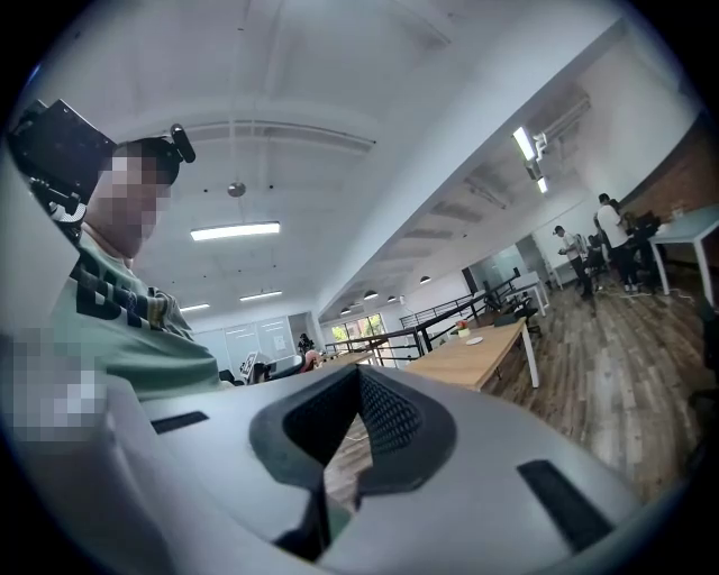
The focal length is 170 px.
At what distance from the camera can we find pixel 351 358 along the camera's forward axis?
273.4 cm

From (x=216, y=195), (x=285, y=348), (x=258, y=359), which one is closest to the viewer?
(x=258, y=359)

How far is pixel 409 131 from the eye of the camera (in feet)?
4.783

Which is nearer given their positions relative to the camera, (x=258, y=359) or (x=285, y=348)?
(x=258, y=359)

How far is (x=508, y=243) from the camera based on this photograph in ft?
16.962

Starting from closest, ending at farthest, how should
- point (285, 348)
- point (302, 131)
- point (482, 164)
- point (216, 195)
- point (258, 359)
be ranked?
point (258, 359) → point (302, 131) → point (216, 195) → point (482, 164) → point (285, 348)

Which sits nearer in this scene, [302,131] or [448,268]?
[302,131]

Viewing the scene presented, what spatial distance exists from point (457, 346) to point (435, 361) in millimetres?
323

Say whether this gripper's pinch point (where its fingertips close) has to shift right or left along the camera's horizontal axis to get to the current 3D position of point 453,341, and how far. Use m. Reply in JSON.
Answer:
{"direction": "right", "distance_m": 1.002}

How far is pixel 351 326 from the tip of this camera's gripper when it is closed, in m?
8.419

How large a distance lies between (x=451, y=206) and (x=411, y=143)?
12.208ft

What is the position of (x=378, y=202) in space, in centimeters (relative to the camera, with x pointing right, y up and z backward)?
(25.0, 113.1, -219.5)

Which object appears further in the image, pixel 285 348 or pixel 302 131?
pixel 285 348

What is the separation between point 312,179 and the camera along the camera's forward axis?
8.324 ft

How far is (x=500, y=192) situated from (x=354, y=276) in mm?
5125

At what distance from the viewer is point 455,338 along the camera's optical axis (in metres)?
1.727

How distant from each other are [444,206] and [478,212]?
6.763 feet

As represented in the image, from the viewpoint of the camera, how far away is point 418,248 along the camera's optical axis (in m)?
7.166

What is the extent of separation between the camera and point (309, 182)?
258.5cm

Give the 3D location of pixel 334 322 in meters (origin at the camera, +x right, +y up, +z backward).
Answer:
(-1.218, -1.806, -7.946)

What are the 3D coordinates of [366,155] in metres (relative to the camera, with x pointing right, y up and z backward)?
(0.102, 1.894, -2.137)

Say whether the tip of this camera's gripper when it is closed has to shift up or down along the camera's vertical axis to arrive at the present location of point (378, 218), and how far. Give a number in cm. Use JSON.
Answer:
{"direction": "up", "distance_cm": 97.2}

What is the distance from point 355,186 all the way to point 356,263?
1299 mm

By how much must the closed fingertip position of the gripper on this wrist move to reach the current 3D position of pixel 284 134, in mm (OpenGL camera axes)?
(-883, 1846, -1422)

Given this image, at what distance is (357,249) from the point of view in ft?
9.451

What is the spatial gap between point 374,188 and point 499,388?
3016 mm

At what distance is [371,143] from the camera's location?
6.238 feet
